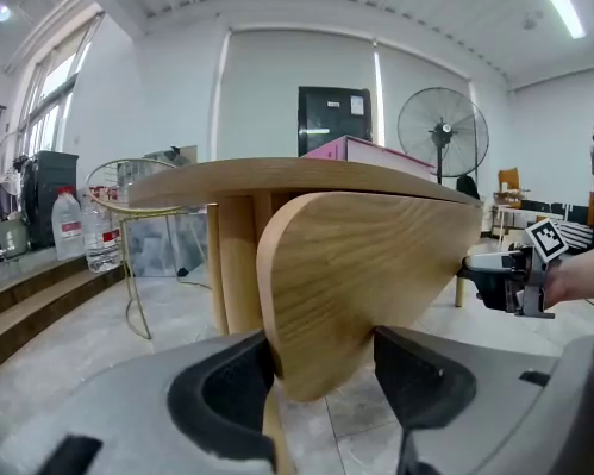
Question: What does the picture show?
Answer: A gripper's jaws are around the edge of a light wooden panel under a tabletop, in a white-walled room with bottles, chairs and a large fan.

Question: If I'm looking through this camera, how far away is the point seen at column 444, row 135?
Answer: Depth: 1.04 meters.

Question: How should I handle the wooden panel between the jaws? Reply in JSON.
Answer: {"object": "wooden panel", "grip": "hold firmly across its thickness with both jaws", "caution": "move slowly and avoid scratching the surface"}

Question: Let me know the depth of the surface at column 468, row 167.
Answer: Estimated at 1.01 meters.

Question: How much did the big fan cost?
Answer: The photo can't tell us the fan's price.

